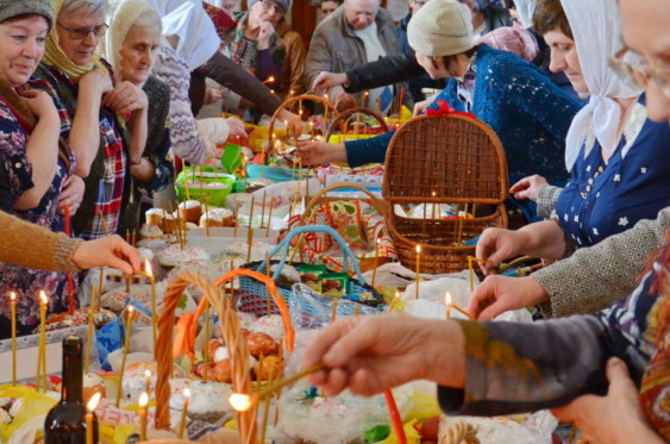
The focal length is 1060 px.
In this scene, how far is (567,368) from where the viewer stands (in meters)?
1.25

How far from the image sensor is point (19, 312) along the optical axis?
2569 mm

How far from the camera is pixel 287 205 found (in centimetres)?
400

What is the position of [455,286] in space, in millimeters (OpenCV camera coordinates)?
(296, 158, 2663)

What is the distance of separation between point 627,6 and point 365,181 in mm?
3314

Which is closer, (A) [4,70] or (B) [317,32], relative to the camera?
(A) [4,70]

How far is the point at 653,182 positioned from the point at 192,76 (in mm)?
3577

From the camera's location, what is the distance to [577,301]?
207 cm

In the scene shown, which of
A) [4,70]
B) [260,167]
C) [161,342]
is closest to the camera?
[161,342]

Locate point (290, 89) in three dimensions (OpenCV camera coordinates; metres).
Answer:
(-0.32, -0.97, 7.70)

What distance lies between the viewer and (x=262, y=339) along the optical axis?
2107 mm

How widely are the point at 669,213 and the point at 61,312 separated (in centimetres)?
146

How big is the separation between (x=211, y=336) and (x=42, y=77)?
122cm

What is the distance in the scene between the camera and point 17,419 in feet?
5.64

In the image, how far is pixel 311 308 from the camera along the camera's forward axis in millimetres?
2319

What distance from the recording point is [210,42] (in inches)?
209

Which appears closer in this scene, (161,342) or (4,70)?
(161,342)

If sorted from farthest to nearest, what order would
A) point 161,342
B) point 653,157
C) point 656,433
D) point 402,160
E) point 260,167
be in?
point 260,167 → point 402,160 → point 653,157 → point 161,342 → point 656,433

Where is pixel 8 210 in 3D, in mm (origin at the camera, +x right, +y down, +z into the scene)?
(-820, -29, 2615)

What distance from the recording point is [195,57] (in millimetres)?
5279

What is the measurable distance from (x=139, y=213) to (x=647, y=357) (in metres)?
2.73

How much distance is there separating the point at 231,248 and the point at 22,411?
1.47 m
